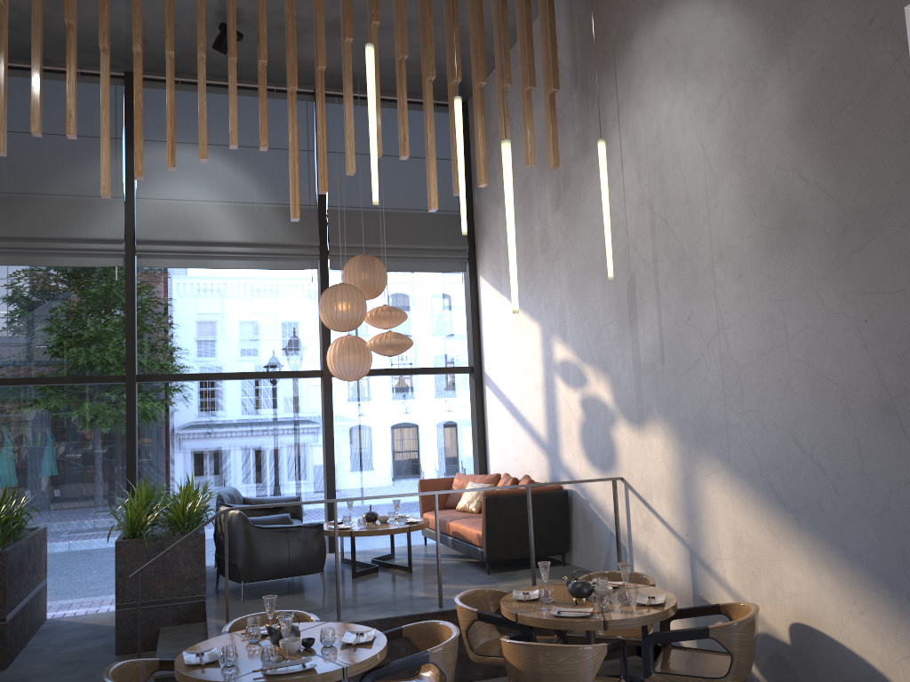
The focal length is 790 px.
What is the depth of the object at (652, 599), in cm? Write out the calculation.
Edge pixels: (636, 599), (665, 600)
True span ≈ 17.5 cm
Apparent span = sqrt((665 - 636)^2 + (600 - 599)^2) = 29 px
Depth = focal length * true span / apparent span = 790 * 17.5 / 29 = 476.7 cm
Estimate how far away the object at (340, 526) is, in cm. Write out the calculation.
Edge pixels: (324, 528), (353, 528)
True span ≈ 27.0 cm
Apparent span = 353 - 324 = 29 px
Depth = focal length * true span / apparent span = 790 * 27.0 / 29 = 735.5 cm
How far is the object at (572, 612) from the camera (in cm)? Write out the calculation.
Edge pixels: (550, 611), (592, 612)
True span ≈ 24.7 cm
Apparent span = sqrt((592 - 550)^2 + (612 - 611)^2) = 42 px
Depth = focal length * true span / apparent span = 790 * 24.7 / 42 = 464.6 cm
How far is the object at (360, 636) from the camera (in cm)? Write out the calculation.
Edge pixels: (341, 639), (375, 636)
True span ≈ 18.4 cm
Apparent span = sqrt((375 - 341)^2 + (639 - 636)^2) = 34 px
Depth = focal length * true span / apparent span = 790 * 18.4 / 34 = 427.5 cm
